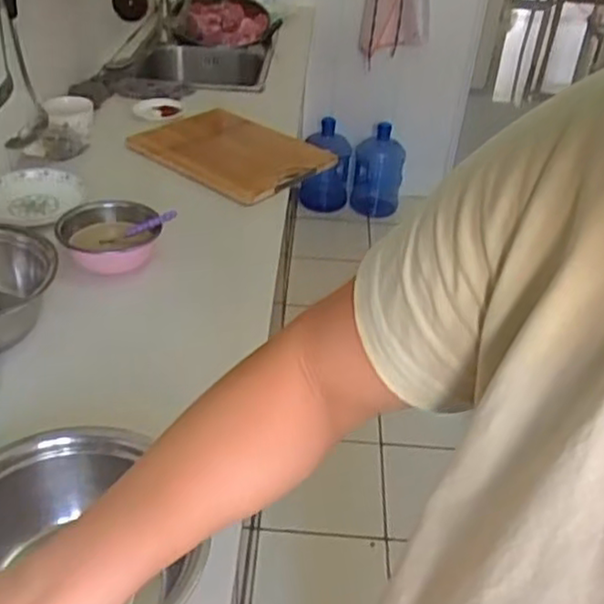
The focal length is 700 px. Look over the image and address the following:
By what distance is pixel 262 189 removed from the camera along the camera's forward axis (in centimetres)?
137.0

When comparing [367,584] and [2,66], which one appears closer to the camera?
[2,66]

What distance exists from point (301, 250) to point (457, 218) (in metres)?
2.464

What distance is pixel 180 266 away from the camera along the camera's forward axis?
117.1cm

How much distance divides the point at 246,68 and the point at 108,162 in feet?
3.273

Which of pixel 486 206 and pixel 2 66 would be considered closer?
pixel 486 206

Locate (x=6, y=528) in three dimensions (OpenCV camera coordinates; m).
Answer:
(-0.296, 0.227, 0.692)

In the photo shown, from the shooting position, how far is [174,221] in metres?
1.143

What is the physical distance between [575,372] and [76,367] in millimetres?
904

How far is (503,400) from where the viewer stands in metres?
0.285

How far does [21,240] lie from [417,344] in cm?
85.1

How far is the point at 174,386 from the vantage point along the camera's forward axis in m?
1.116

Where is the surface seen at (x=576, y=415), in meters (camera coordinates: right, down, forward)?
(0.100, 0.041, 0.254)

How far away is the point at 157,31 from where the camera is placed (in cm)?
233.1

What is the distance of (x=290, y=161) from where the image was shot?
1450 millimetres

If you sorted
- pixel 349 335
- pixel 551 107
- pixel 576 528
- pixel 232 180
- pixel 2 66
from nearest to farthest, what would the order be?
pixel 576 528 → pixel 551 107 → pixel 349 335 → pixel 2 66 → pixel 232 180

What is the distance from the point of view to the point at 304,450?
1.392 ft

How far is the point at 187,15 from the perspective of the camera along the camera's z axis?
7.545ft

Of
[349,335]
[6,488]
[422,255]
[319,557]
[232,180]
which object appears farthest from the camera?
[319,557]

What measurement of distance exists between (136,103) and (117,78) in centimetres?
10.9

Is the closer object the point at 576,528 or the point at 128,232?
the point at 576,528

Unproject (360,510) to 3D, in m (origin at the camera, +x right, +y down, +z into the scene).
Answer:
(0.135, 0.485, 1.616)

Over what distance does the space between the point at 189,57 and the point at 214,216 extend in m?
1.025
